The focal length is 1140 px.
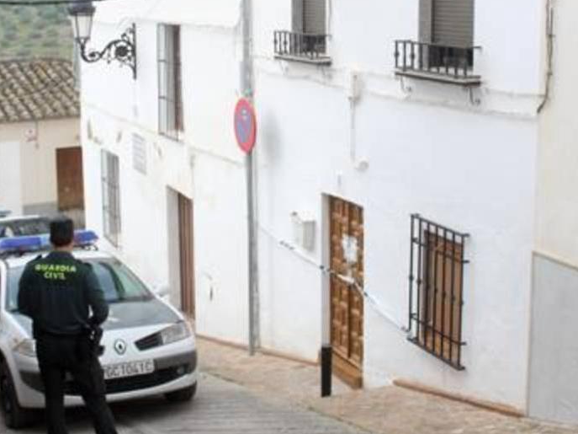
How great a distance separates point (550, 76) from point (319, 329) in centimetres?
505

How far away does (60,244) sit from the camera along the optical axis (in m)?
7.67

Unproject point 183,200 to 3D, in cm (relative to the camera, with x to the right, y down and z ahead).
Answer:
(-159, -24, 1720)

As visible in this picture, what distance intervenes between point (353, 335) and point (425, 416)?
2.76 meters

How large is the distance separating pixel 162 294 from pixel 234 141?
119 inches

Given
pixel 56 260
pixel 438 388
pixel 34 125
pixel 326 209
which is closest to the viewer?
pixel 56 260

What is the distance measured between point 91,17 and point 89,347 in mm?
8717

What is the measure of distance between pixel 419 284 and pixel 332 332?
2.37m

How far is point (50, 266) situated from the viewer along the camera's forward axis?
7.65 meters

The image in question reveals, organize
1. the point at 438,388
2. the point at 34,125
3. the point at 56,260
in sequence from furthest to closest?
the point at 34,125 > the point at 438,388 > the point at 56,260

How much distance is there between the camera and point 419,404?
9.97 meters

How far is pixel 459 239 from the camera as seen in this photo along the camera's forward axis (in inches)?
382

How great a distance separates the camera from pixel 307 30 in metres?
12.5

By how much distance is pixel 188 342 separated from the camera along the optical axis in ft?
32.4

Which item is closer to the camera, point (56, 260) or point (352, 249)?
point (56, 260)

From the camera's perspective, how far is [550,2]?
836 cm

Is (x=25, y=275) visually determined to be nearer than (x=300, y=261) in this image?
Yes

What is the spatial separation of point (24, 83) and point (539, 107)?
19896mm

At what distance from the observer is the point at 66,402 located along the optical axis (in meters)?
9.51

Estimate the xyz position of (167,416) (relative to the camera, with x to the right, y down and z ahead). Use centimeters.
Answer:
(-104, 171, 974)

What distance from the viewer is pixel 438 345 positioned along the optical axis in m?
10.2

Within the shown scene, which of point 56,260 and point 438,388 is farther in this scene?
point 438,388

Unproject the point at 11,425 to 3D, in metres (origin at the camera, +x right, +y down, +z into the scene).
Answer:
(-2.38, 1.79, 9.72)
